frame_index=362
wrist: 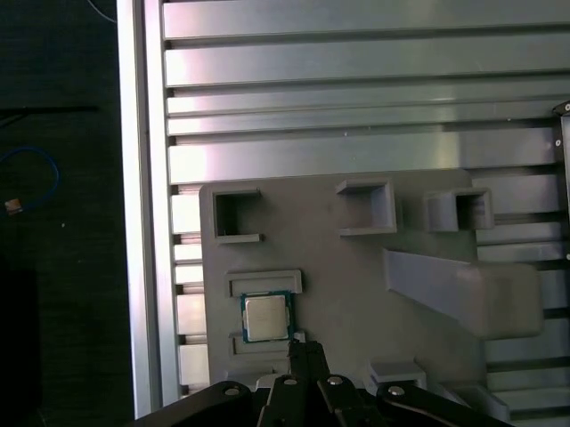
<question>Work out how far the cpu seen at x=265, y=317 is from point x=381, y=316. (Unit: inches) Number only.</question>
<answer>3.6</answer>
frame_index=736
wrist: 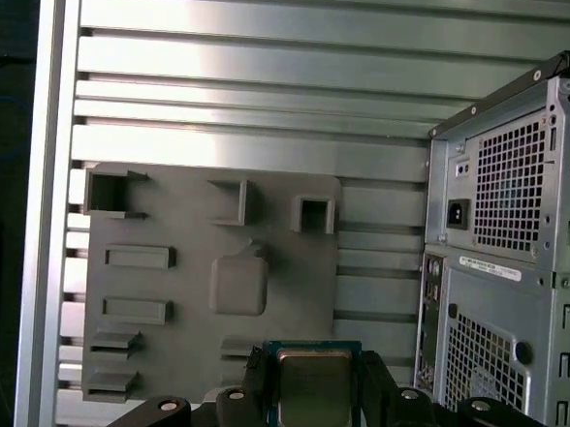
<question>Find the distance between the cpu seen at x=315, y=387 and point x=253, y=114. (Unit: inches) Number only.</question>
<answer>10.0</answer>
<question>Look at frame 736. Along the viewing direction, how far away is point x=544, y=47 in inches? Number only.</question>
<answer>13.4</answer>
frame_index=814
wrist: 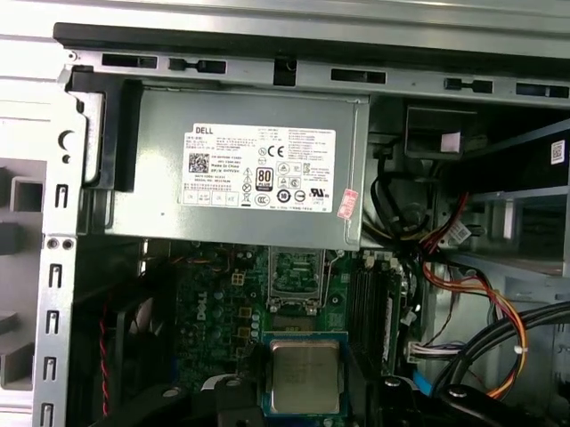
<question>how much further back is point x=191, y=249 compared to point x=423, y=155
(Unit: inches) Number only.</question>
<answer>5.6</answer>
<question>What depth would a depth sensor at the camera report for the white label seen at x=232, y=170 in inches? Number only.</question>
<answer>7.1</answer>
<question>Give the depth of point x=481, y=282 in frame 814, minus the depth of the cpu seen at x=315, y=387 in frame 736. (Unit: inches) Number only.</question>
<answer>5.0</answer>
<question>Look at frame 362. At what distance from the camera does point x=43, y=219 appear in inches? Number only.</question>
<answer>43.6</answer>
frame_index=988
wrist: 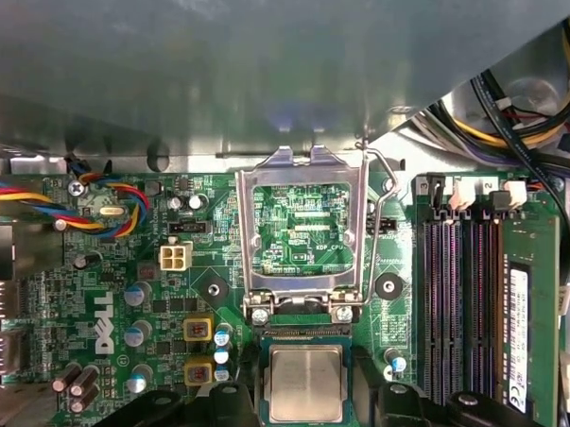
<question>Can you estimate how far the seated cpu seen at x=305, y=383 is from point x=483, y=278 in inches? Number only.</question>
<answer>3.4</answer>
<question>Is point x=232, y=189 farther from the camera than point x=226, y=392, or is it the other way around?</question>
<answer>point x=232, y=189</answer>
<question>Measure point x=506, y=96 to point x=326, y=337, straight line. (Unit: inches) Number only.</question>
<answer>5.2</answer>
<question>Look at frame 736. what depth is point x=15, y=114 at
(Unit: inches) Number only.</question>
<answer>47.2</answer>
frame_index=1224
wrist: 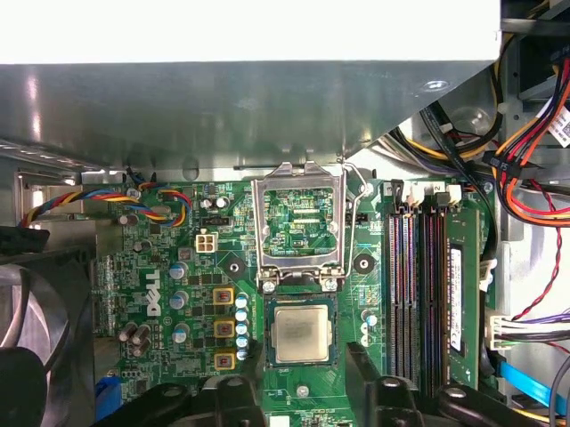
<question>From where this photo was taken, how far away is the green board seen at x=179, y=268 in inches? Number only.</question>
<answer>7.6</answer>
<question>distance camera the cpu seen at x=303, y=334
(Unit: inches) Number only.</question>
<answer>7.9</answer>
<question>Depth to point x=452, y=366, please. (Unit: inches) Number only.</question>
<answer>7.6</answer>
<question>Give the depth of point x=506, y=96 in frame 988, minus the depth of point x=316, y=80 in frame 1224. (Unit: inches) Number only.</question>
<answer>3.7</answer>
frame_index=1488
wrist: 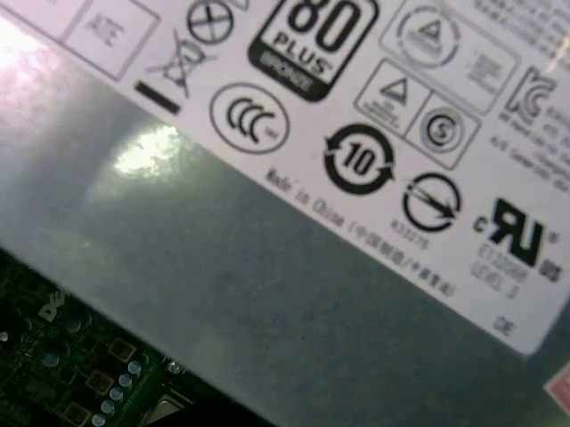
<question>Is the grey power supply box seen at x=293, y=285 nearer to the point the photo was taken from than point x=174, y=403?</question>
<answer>Yes.</answer>
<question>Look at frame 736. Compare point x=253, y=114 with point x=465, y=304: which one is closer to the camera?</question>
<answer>point x=465, y=304</answer>
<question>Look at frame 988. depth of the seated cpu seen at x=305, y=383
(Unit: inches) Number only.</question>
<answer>6.0</answer>
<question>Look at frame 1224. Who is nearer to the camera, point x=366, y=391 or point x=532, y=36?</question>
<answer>point x=366, y=391</answer>
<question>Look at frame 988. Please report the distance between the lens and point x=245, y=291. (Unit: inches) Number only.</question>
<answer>6.0</answer>
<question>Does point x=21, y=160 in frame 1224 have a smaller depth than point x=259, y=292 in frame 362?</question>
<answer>Yes.</answer>
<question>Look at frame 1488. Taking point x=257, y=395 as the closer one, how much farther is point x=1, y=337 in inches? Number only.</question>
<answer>5.0</answer>
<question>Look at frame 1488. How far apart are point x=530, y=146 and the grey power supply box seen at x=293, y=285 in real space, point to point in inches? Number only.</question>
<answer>1.1</answer>
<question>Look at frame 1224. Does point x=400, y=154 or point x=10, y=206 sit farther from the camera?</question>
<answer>point x=400, y=154</answer>
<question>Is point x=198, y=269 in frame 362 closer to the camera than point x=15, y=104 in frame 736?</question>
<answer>Yes.</answer>
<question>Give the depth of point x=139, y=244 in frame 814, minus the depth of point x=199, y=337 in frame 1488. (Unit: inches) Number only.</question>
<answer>9.7</answer>
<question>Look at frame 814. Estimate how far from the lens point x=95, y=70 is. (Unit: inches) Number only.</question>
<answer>6.7</answer>
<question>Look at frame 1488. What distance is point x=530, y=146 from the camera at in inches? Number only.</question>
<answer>1.4</answer>
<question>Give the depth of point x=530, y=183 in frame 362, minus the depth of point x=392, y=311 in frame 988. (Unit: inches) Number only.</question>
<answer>4.9</answer>
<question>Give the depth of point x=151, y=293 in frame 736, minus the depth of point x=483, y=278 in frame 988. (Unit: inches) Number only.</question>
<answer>7.0</answer>
